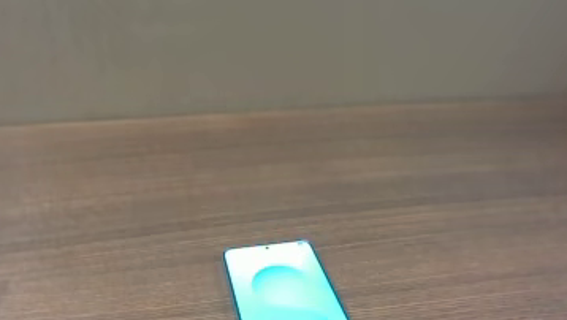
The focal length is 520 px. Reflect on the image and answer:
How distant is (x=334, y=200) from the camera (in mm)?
474

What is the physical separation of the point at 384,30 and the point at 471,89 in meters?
0.159

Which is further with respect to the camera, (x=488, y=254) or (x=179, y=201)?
(x=179, y=201)

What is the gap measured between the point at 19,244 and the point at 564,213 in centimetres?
46.7

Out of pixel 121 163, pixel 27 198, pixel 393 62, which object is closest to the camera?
pixel 27 198

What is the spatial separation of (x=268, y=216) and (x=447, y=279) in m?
0.149

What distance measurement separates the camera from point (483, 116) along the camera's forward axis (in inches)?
26.35

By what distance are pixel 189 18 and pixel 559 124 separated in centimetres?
46.3

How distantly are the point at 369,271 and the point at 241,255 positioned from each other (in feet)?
0.315

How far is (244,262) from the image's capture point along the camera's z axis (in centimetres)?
37.6

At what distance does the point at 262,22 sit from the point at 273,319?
0.378 meters

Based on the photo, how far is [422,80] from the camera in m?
0.690

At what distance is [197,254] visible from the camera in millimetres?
393

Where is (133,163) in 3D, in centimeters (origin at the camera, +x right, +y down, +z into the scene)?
(-15.4, 0.4, 51.3)

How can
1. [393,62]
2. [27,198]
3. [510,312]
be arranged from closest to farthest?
[510,312] < [27,198] < [393,62]

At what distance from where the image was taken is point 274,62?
62.8 cm

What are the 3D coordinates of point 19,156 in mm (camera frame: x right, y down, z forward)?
(-278, -4, 514)

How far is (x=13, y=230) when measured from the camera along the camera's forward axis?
0.401m

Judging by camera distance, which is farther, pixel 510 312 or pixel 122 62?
pixel 122 62

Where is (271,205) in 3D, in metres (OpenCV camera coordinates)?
(-0.012, 0.040, 0.460)

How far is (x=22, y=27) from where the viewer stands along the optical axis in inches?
21.03

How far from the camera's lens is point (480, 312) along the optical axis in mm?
358

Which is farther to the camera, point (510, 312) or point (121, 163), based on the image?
point (121, 163)
